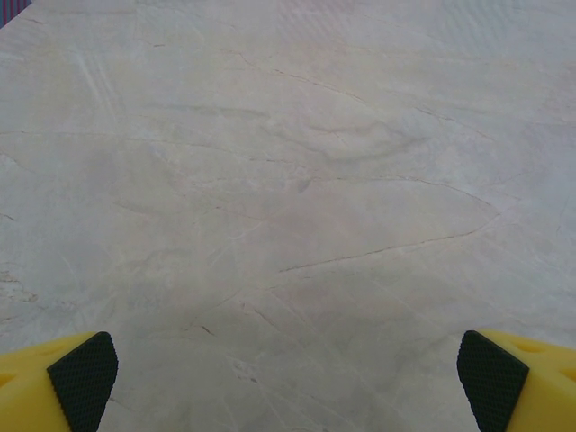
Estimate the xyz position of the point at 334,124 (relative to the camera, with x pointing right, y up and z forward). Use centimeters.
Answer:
(3.2, 5.8, 22.1)

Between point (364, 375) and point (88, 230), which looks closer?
point (364, 375)

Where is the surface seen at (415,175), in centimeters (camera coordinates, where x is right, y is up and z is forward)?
(7.4, 2.3, 19.7)

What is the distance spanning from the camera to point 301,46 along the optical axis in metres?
0.277

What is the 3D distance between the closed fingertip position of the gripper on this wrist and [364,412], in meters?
0.058

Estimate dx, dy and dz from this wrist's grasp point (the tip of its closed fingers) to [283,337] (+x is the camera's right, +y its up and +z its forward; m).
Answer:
(-0.001, -0.013, 0.050)

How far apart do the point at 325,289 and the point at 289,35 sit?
0.223m

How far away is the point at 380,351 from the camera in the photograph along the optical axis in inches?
5.53

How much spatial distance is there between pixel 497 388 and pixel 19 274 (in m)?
0.184

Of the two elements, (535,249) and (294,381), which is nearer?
(294,381)

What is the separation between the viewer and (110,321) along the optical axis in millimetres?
145

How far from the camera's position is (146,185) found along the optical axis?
18.9cm

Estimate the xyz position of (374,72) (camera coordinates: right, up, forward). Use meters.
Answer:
(0.067, 0.106, 0.257)

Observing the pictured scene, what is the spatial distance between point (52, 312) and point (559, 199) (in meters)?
0.254

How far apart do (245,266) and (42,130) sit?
6.25 inches

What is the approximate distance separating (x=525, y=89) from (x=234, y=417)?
0.909 ft

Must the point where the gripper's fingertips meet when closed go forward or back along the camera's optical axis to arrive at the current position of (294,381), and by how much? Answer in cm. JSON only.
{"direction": "forward", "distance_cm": 4.1}

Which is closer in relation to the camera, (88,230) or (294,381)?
(294,381)

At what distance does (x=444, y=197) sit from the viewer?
188mm

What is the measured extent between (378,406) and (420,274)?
0.060 m

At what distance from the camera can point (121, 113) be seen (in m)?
0.224

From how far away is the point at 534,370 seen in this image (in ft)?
0.219

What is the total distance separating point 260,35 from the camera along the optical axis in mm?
286

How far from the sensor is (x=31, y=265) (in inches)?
6.30

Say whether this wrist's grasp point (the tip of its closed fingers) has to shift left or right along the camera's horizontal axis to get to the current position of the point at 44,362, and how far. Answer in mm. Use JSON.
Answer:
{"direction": "left", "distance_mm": 50}

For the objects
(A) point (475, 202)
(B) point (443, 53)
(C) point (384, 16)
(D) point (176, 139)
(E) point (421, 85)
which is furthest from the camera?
(C) point (384, 16)

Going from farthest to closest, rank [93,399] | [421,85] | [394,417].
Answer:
[421,85], [394,417], [93,399]
